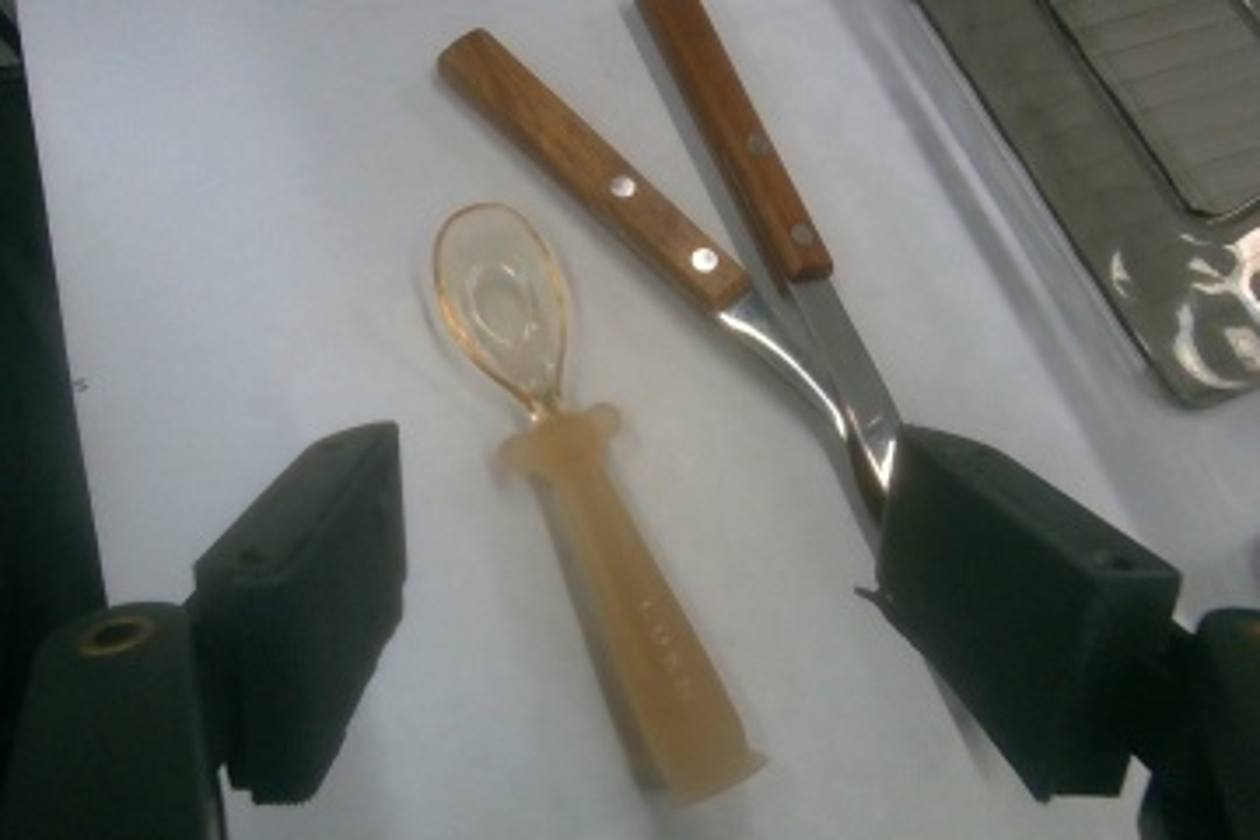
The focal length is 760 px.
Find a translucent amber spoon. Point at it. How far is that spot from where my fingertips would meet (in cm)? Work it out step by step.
Where the fingertips would meet: at (633, 464), depth ≈ 11.2 cm
Translucent amber spoon: at (498, 281), depth ≈ 18.3 cm
Forward = object depth − fingertip depth = 18.3 − 11.2 = 7.1 cm
Right of the fingertips ≈ -2.7 cm
Down from the fingertips ≈ -4.0 cm
Straight-line distance = √(forward² + right² + down²) = √(7.1² + (-2.7)² + (-4.0)²) = 8.6 cm
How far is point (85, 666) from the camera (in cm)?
6.0
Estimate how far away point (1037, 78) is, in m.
0.190
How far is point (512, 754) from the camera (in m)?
0.151
